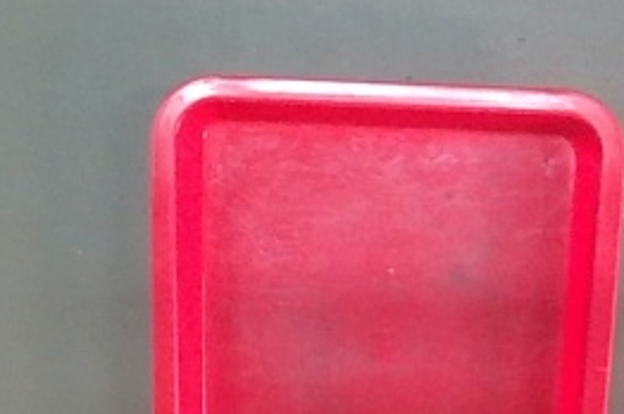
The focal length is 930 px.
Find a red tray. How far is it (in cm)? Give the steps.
Position in the image: (389, 258)
Opposite edges: (156, 351), (609, 369)
Size in pixels = √((609 − 156)² + (369 − 351)²) = 453 px
True size ≈ 26.2 cm
Distance = focal length × true size ÷ size in pixels = 930 × 26.2 ÷ 453 = 53.8 cm
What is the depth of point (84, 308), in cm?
55.6
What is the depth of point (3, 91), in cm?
53.1
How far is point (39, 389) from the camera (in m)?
0.566
